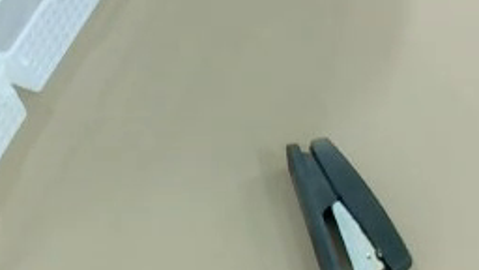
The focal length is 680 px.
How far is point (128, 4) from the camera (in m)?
0.633
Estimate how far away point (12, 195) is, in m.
0.570
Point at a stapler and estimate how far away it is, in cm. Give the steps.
Location: (348, 222)
Endpoints: (307, 227), (380, 203)
Size in pixels = √((380 - 307)² + (227 - 203)²) = 77 px
Actual size ≈ 5.4 cm
Distance = focal length × actual size / size in pixels = 680 × 5.4 / 77 = 47.7 cm
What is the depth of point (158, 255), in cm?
51.0
